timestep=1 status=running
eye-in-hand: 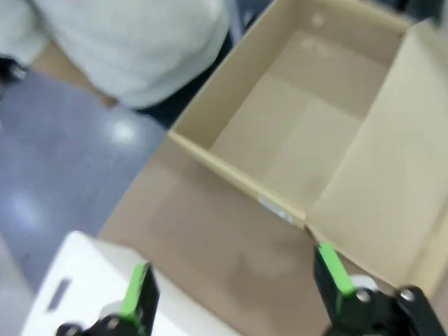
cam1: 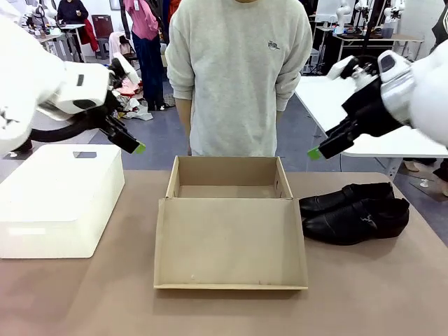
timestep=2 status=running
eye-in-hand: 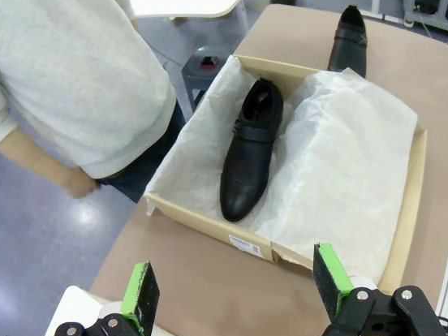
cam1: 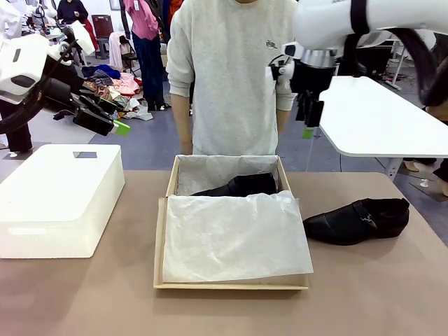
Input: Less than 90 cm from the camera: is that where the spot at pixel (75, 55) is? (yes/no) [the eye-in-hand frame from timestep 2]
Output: yes
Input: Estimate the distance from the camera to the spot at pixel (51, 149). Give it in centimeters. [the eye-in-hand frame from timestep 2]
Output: Roughly 211 cm.
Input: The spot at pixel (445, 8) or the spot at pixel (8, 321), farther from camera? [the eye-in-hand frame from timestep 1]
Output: Probably the spot at pixel (8, 321).
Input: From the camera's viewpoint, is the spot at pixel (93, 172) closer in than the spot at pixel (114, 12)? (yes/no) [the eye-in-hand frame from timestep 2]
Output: no
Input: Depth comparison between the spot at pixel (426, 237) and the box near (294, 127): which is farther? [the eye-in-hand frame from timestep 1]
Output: The box near (294, 127).
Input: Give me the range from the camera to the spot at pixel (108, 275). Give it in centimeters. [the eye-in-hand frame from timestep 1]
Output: Roughly 33 cm.
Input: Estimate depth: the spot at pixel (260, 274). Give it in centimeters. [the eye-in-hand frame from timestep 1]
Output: About 42 cm from the camera.
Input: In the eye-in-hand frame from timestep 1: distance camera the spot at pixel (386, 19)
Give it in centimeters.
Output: Estimated at 36 cm.
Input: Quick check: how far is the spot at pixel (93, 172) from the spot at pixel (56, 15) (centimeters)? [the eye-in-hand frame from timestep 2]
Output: I get 41 cm.
